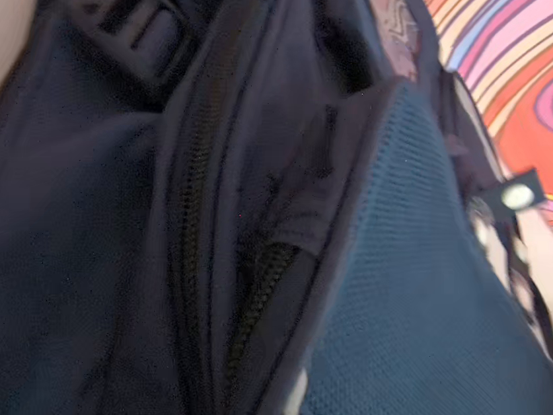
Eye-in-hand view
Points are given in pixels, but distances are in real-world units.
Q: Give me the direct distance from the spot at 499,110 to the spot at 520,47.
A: 94mm
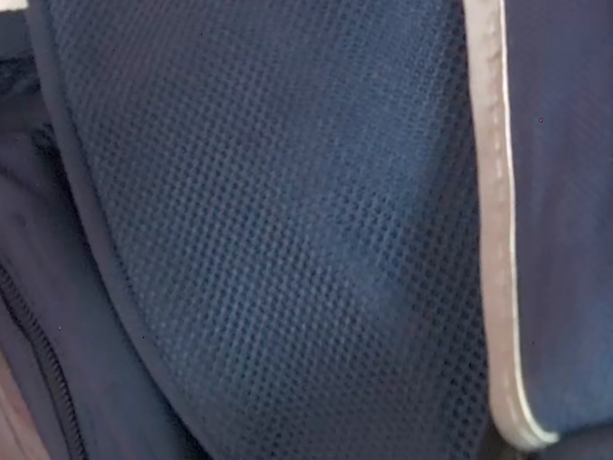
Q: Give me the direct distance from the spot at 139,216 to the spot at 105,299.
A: 45mm
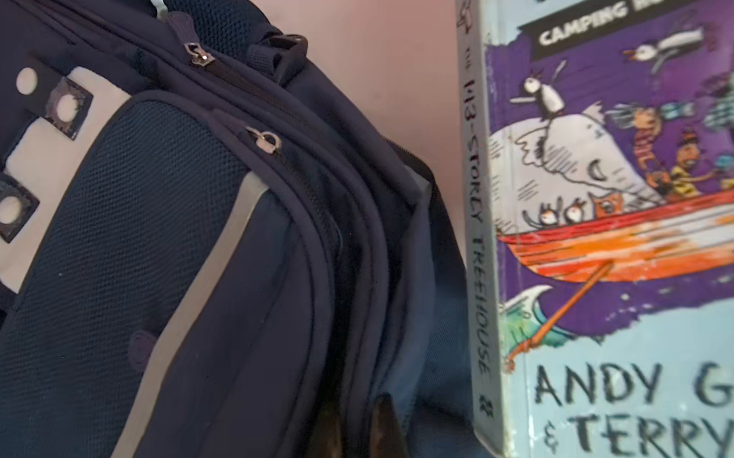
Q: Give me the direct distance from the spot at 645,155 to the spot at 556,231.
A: 28mm
